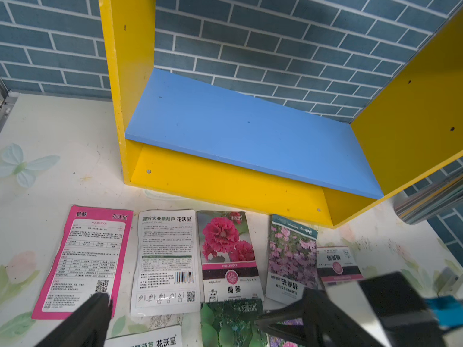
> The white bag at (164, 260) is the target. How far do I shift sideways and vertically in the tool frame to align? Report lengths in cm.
It's 7.5 cm to the left and 20.1 cm down.
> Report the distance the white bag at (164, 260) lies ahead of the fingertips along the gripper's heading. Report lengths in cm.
Roughly 20.4 cm.
